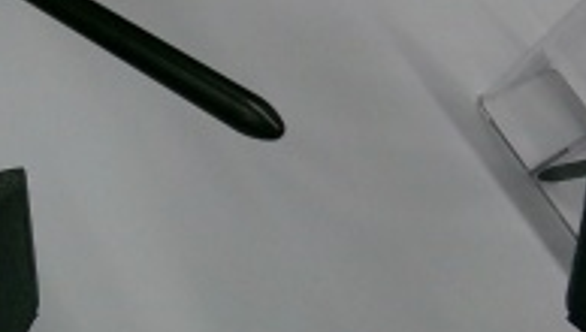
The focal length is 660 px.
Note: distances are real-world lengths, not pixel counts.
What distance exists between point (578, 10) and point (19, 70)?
215 mm

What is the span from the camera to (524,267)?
0.282m

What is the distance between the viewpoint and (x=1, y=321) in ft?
0.272

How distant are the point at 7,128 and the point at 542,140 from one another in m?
0.220

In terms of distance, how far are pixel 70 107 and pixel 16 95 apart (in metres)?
0.021

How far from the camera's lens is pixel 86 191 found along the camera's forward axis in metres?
0.235

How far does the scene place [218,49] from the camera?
28.1cm

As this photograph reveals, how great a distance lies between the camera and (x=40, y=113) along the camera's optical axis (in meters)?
0.243

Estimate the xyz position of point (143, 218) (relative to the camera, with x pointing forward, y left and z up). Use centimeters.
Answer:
(23.8, 5.5, -1.9)

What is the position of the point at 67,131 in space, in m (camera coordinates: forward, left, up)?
(0.243, 0.086, 0.013)

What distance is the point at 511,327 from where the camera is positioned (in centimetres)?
26.8

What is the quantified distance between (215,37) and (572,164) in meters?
0.160

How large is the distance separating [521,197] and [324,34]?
11.4 centimetres

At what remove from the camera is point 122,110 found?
25.5cm

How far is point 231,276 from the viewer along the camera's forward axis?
240 millimetres

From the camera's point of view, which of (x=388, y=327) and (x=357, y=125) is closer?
(x=388, y=327)

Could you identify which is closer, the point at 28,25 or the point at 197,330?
the point at 197,330

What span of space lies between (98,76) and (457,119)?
0.528 feet

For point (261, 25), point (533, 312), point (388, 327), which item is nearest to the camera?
point (388, 327)

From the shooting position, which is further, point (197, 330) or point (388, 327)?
point (388, 327)

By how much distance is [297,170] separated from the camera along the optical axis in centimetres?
26.8

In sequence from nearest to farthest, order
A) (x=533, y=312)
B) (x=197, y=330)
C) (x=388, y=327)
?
(x=197, y=330) → (x=388, y=327) → (x=533, y=312)

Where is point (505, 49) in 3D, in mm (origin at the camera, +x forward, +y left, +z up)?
(336, -105, 58)
